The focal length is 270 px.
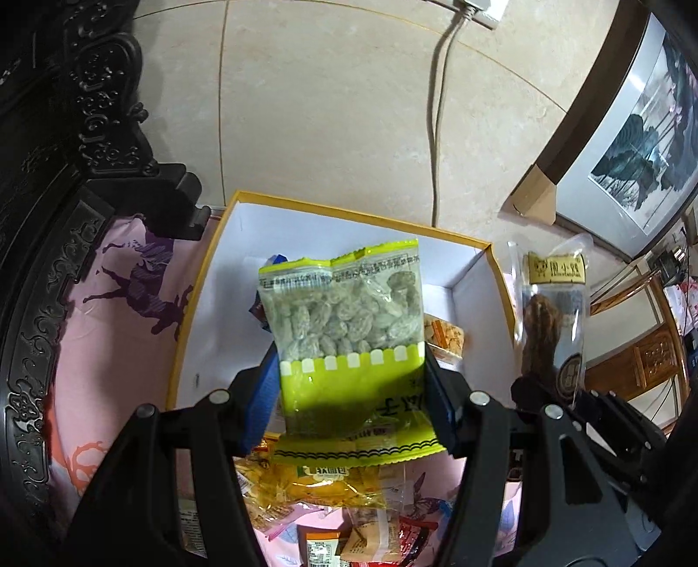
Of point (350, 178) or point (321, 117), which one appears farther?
point (350, 178)

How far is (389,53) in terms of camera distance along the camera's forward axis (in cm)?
22.2

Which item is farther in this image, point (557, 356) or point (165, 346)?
point (165, 346)

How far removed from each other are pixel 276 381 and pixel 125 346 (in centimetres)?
28.5

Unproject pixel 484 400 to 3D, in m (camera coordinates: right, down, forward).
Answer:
(0.044, 0.040, 0.072)

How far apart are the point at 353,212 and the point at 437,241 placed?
0.361 ft

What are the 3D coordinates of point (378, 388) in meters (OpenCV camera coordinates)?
(0.013, 0.046, 0.105)

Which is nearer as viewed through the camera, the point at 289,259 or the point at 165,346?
the point at 165,346

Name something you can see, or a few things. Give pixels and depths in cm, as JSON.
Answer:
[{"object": "pink patterned cloth", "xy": [130, 305], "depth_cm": 26.8}]

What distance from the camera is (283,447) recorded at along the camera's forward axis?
0.332 feet

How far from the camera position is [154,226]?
0.318 m

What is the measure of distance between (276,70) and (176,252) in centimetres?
28.1

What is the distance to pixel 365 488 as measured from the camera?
18.2cm

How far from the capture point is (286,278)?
0.120 metres

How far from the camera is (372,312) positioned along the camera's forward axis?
0.359 ft

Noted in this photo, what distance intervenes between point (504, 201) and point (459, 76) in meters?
0.245

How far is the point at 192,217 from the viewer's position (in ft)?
1.065

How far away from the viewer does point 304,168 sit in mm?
360
